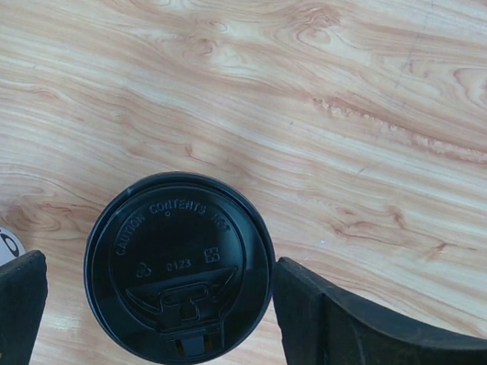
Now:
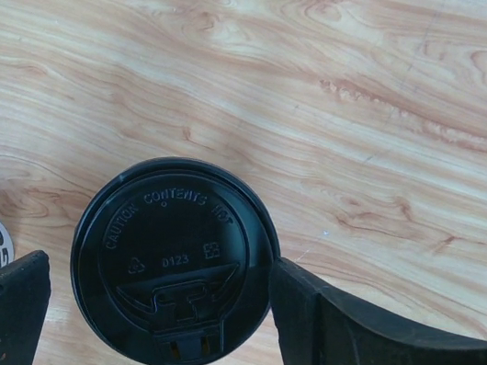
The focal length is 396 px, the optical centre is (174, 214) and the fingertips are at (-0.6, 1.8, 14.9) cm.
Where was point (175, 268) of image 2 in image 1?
[178, 271]
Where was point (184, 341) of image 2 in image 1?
[188, 339]
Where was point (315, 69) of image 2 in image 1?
[308, 88]
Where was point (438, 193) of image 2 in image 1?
[429, 202]
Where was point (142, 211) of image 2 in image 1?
[149, 220]
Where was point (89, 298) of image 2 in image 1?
[101, 300]
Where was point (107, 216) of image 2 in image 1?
[117, 225]
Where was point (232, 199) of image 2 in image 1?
[230, 209]
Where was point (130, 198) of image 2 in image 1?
[137, 208]
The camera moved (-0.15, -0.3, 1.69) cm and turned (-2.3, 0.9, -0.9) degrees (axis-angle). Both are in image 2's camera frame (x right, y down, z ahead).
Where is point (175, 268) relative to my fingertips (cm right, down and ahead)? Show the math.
Match in image 1: (178, 271)
Lens distortion: small
Without the rotation = (178, 271) rotated by (2.3, -0.9, 0.9) degrees = (171, 255)
Parallax in y = 255 - 268 = -13 px
Pixels from centre = 255 - 214 = 41 px
Depth = (focal length × move down - pixels from centre × move ahead) / parallax = (396 × (-0.3) - 41 × 1.69) / (-13) = (-118.8 - 69.29) / (-13) = -188.09 / (-13) = 14.5 cm
Right of the camera = (x - centre x) × depth / focal length = (175 - 174) × 14.5 / 396 = 0.0 cm
Down from the camera = (y - centre y) × depth / focal length = (268 - 214) × 14.5 / 396 = 2.0 cm
From the fingertips = (right, down, depth) - fingertips = (0.0, 2.0, 14.5) - (-0.6, 1.8, 14.9) = (0.6, 0.2, -0.4) cm
Between the fingers? yes
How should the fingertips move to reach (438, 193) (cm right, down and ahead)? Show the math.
Match in image 1: (429, 202)
Lens distortion: small
Without the rotation = (429, 202) rotated by (2.3, -0.9, 0.9) degrees = (421, 190)
Parallax in x = 421 - 438 = -17 px
Pixels from centre = 421 - 174 = 247 px
Depth = (focal length × move right - pixels from centre × move ahead) / parallax = (396 × (-0.15) - 247 × 1.69) / (-17) = (-59.4 - 417.43) / (-17) = -476.83 / (-17) = 28.0 cm
Right of the camera ≈ 18.9 cm
Down from the camera ≈ -1.5 cm
From the fingertips = (right, down, depth) - fingertips = (18.9, -1.5, 28.0) - (-0.6, 1.8, 14.9) = (19.5, -3.3, 13.1) cm
Between the fingers? no
